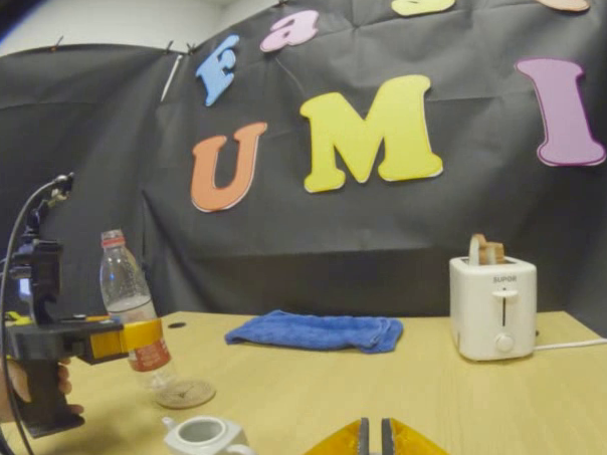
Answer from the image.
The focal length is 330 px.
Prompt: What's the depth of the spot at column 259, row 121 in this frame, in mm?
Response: 961 millimetres from the camera.

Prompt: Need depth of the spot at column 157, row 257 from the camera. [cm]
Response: The spot at column 157, row 257 sits about 113.1 centimetres away.

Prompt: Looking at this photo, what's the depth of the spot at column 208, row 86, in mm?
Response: The depth is 1174 millimetres.

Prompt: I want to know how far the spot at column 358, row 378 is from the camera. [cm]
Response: It's 39.9 centimetres away.

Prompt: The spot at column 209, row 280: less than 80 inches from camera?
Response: Yes

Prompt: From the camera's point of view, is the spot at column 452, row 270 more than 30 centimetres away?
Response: Yes

